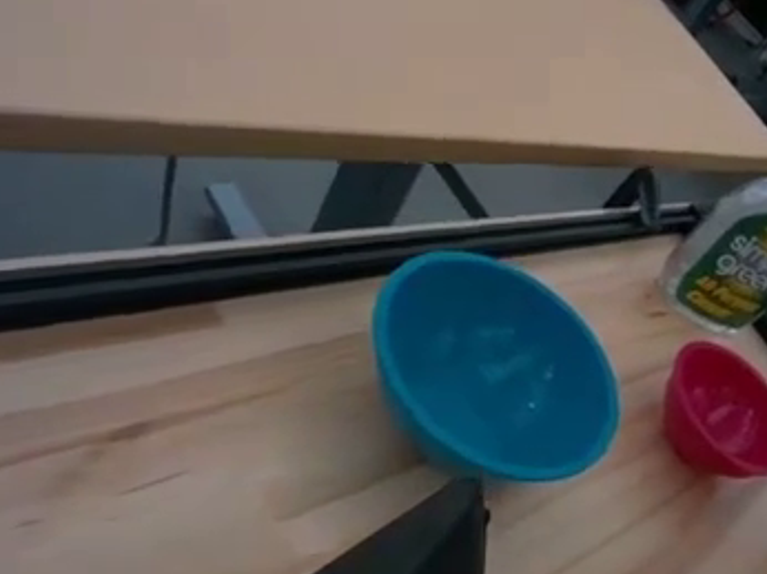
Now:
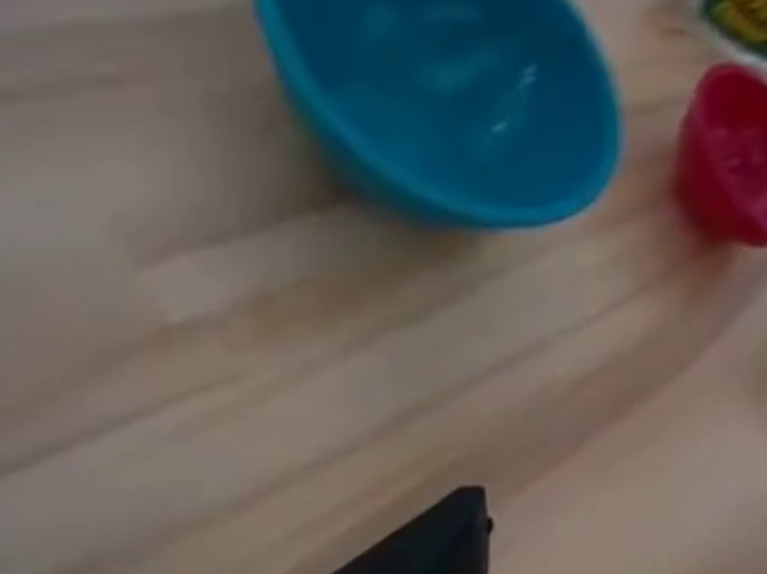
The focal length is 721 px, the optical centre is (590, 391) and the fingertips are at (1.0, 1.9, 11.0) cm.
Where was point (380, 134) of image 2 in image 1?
[444, 415]
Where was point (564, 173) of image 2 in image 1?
[577, 437]
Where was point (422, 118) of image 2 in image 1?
[474, 402]
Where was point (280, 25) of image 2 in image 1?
[385, 338]
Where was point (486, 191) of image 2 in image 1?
[520, 454]
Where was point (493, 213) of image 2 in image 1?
[525, 471]
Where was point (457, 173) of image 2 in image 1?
[498, 441]
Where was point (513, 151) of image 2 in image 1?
[540, 423]
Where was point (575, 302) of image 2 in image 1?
[588, 532]
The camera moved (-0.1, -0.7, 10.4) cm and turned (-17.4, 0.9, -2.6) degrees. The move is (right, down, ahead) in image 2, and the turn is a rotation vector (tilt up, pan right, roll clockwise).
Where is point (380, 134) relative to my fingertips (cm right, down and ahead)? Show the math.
In image 1: (444, 415)
Lens distortion: small
Without the rotation = (444, 415) rotated by (17.4, -0.9, 2.6) degrees = (430, 184)
Parallax in x = 430 − 380 = 50 px
Pixels from centre = 430 − 590 = -160 px
Depth = (focal length × move right − pixels from centre × move ahead) / parallax = (721 × (-0.1) − (-160) × 10.4) / 50 = (-72.1 − (-1664)) / 50 = 1591.9 / 50 = 31.8 cm
Right of the camera ≈ -9.4 cm
Down from the camera ≈ -11.5 cm
Offset = (right, down, depth) − fingertips = (-9.4, -11.5, 31.8) − (1.0, 1.9, 11.0) = (-10.4, -13.4, 20.8) cm
If I closed now, would that point be between the fingertips? no
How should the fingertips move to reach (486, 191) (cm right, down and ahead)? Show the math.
In image 1: (520, 454)
Lens distortion: small
Without the rotation = (520, 454) rotated by (17.4, -0.9, 2.6) degrees = (509, 229)
Parallax in y = 229 − 191 = 38 px
Pixels from centre = 229 − 391 = -162 px
Depth = (focal length × move down − pixels from centre × move ahead) / parallax = (721 × (-0.7) − (-162) × 10.4) / 38 = (-504.7 − (-1684.8)) / 38 = 1180.1 / 38 = 31.1 cm
Right of the camera = (x − centre x) × depth / focal length = (486 − 590) × 31.1 / 721 = -4.5 cm
Down from the camera = (y − centre y) × depth / focal length = (191 − 391) × 31.1 / 721 = -8.6 cm
Offset = (right, down, depth) − fingertips = (-4.5, -8.6, 31.1) − (1.0, 1.9, 11.0) = (-5.5, -10.5, 20.1) cm
If I closed now, would that point be between the fingertips? no
